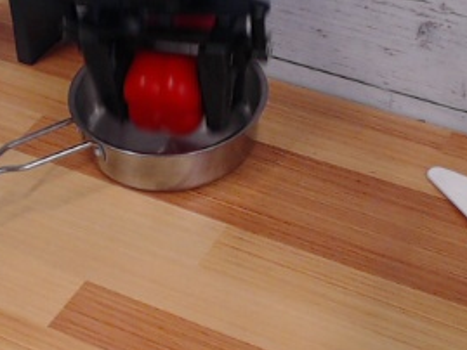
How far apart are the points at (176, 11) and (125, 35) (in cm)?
3.6
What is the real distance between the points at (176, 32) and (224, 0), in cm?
3.1
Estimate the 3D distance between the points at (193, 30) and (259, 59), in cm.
3.6
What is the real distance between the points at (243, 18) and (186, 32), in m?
0.04
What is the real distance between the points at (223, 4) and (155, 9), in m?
0.03
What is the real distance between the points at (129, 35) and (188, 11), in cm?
3.9
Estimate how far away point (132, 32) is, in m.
0.49
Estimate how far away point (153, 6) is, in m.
0.47
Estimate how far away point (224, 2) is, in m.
0.47
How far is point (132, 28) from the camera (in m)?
0.49
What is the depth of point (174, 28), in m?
0.49
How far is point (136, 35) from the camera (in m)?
0.49
